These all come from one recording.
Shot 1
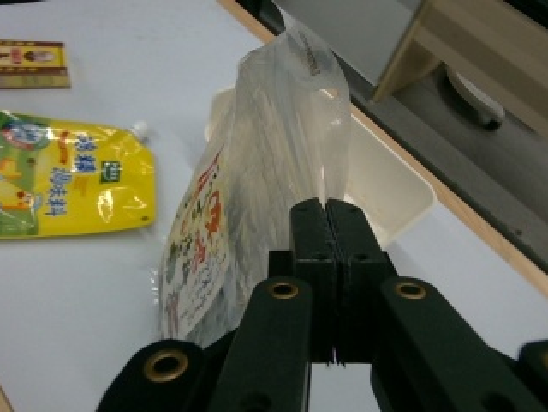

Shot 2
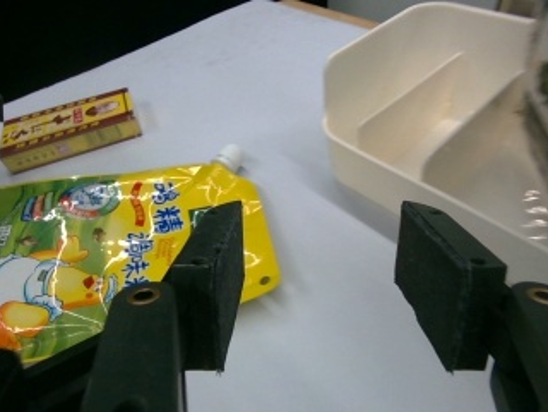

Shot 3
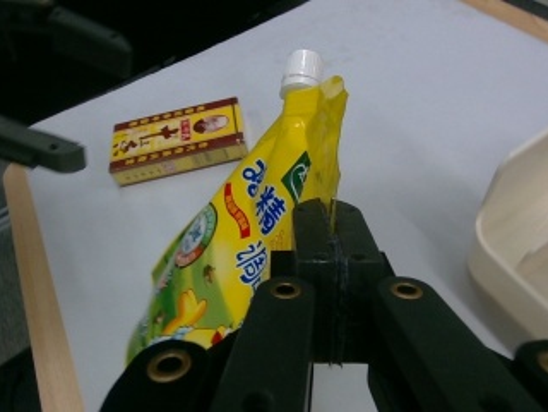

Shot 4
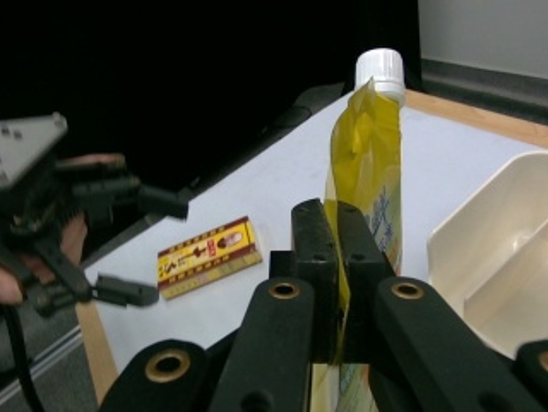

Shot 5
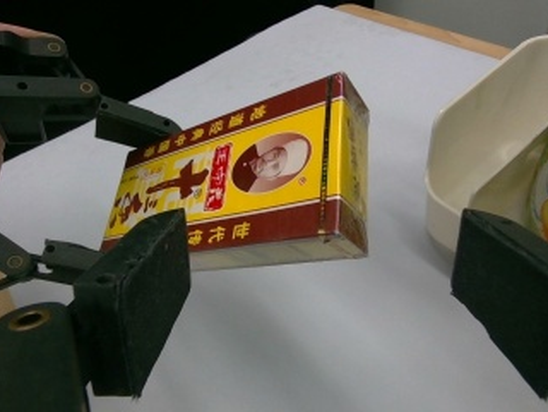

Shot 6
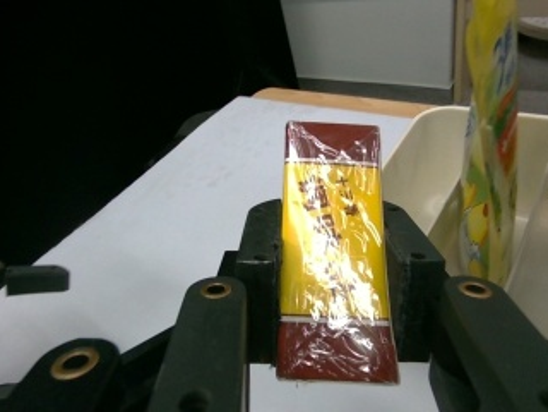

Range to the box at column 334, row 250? Around 8.9 centimetres.
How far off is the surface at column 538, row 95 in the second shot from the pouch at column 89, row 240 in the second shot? Around 29.7 centimetres.
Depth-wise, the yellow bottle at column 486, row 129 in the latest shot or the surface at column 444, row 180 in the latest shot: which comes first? The yellow bottle at column 486, row 129 in the latest shot.
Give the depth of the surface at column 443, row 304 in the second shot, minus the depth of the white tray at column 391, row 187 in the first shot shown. -34.4 centimetres.
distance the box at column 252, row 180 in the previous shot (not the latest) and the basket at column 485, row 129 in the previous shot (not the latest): Around 21.2 centimetres.
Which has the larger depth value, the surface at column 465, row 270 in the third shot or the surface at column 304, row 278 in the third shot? The surface at column 465, row 270 in the third shot.
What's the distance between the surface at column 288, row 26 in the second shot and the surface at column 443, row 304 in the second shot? Around 50.0 centimetres.
